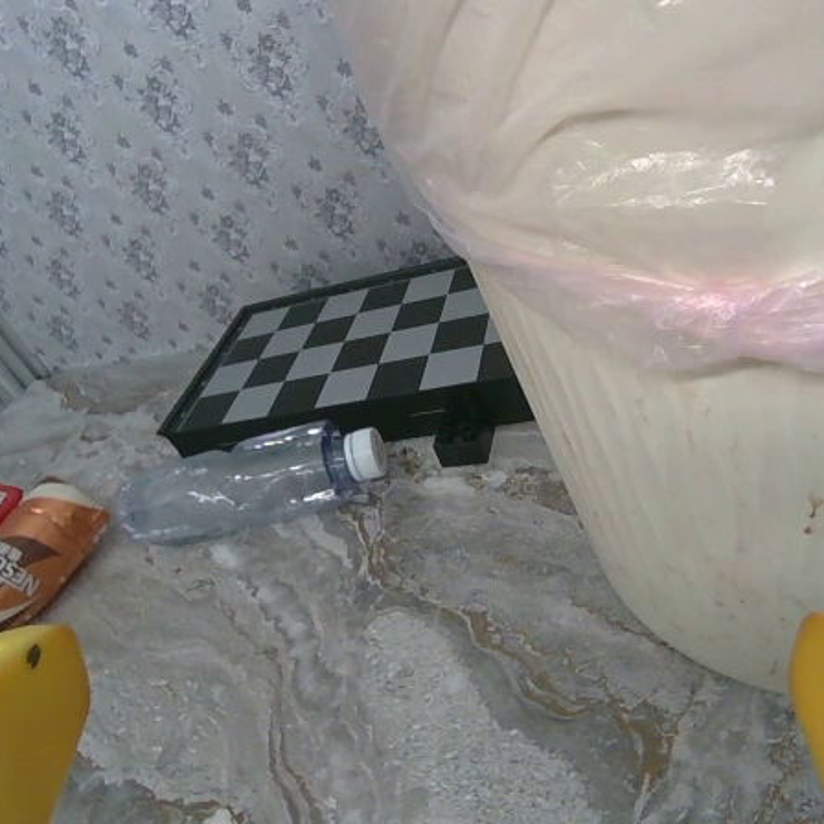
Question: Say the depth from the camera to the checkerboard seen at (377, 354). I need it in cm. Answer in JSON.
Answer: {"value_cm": 52.8}

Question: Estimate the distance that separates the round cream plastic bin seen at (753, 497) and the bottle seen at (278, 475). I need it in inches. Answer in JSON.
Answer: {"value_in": 12.0}

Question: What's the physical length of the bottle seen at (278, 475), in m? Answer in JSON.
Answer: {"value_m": 0.185}

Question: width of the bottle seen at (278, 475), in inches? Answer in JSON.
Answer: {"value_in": 2.2}

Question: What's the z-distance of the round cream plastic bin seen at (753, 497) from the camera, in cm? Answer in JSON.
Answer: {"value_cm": 21.0}

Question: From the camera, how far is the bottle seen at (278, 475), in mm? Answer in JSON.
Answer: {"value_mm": 447}

